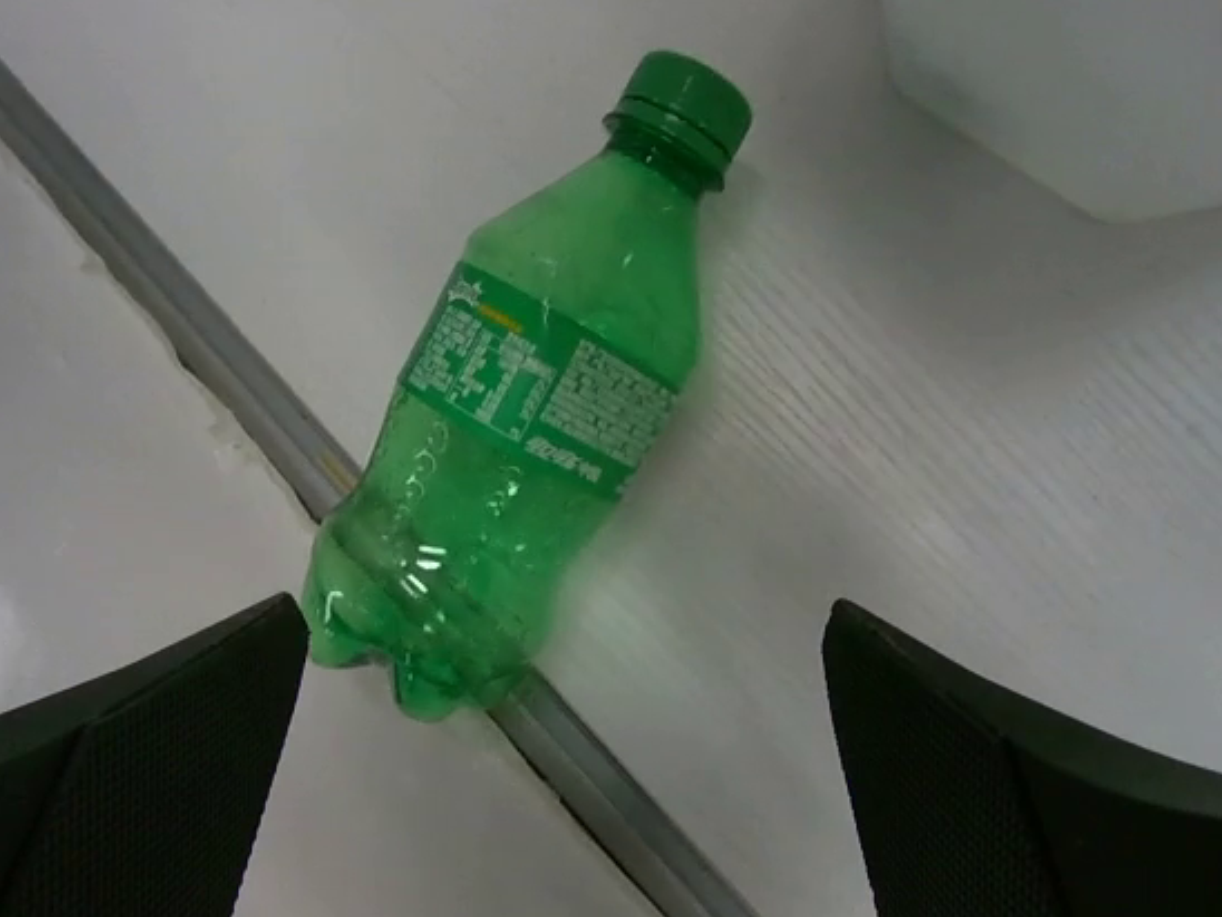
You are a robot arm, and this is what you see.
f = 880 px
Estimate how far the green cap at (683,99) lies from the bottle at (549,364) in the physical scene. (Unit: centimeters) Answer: About 6.8 centimeters.
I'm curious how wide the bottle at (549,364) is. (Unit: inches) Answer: About 2.2 inches.
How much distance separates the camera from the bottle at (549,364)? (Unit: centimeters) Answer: About 18.0 centimeters.
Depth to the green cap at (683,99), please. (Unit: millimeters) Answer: About 191 millimeters.
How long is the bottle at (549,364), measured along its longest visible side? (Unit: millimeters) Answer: About 151 millimeters.
